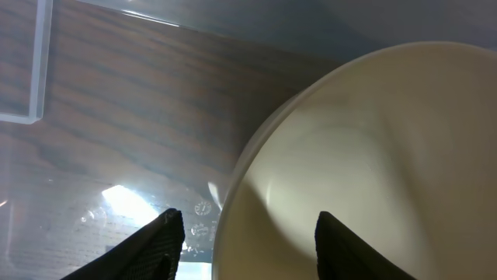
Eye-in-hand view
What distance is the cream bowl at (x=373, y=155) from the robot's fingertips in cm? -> ~12 cm
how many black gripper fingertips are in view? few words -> Two fingertips
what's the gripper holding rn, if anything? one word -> Nothing
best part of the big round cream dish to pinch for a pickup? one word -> Rim
